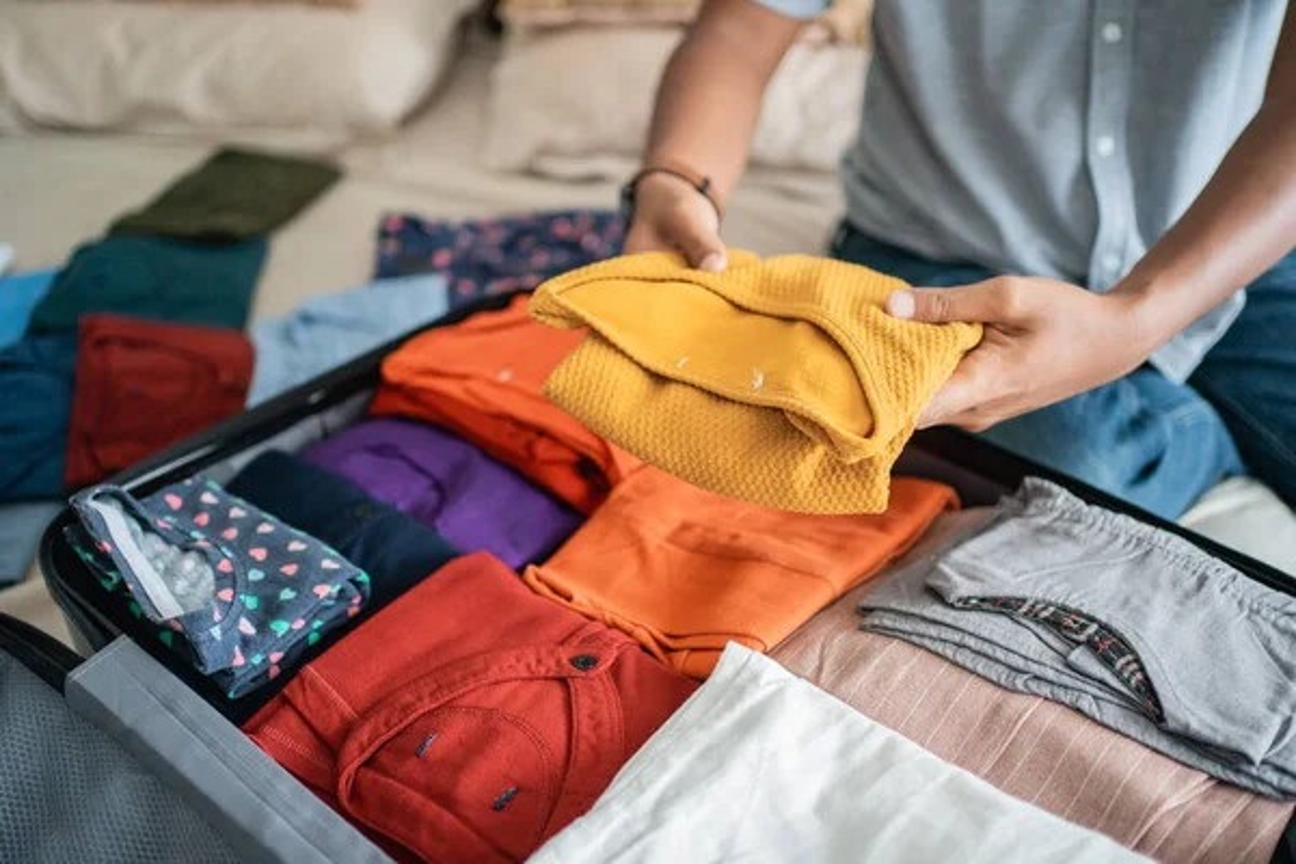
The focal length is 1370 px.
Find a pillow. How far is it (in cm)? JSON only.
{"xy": [621, 93], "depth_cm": 164.5}
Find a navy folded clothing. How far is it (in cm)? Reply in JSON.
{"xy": [154, 284], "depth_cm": 146.2}
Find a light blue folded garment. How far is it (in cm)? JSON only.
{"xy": [340, 329], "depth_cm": 140.0}
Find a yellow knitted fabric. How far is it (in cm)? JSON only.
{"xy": [752, 372], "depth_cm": 88.1}
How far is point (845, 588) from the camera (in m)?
0.976
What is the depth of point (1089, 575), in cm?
91.3
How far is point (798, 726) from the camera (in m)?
0.839
